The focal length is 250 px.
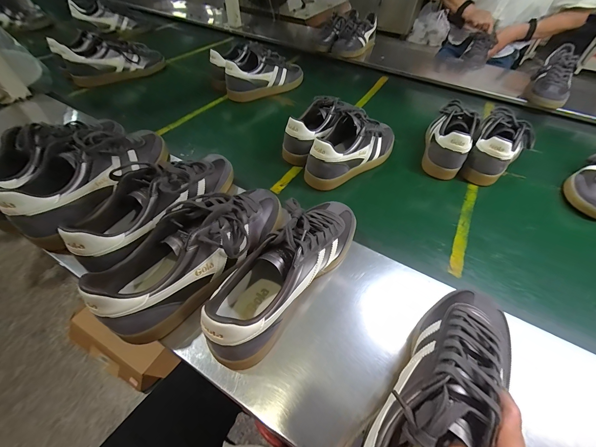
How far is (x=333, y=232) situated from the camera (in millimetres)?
336

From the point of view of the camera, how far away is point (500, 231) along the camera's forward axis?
49.3cm

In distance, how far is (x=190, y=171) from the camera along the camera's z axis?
388 millimetres

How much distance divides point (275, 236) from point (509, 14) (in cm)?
143.3

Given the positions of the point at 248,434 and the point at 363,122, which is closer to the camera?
the point at 363,122

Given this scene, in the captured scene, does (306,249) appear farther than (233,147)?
No

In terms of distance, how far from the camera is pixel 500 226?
0.502 metres

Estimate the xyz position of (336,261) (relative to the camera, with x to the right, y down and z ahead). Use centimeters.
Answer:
(5.7, 5.7, 37.4)

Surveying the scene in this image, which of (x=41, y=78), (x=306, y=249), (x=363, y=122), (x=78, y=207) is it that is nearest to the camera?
(x=306, y=249)

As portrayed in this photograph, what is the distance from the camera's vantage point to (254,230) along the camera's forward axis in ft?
1.198

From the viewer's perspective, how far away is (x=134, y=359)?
87.6cm

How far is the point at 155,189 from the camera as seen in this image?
1.101 feet

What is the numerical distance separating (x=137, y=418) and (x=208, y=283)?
25.3 cm

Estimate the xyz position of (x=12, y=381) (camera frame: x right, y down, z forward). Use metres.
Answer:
(-0.994, 0.552, 0.887)

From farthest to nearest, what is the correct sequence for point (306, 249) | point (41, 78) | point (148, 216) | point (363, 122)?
point (41, 78)
point (363, 122)
point (148, 216)
point (306, 249)

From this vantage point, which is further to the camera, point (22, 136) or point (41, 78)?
point (41, 78)

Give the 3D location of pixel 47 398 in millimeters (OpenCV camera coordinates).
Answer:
(-854, 598, 868)

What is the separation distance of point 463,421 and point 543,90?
0.970 meters

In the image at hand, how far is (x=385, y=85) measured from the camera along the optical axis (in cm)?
88.9

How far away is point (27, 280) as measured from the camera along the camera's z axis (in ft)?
3.620

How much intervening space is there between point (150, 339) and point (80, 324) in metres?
0.901

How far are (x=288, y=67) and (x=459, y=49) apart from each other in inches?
34.43

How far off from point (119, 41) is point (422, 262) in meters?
1.010
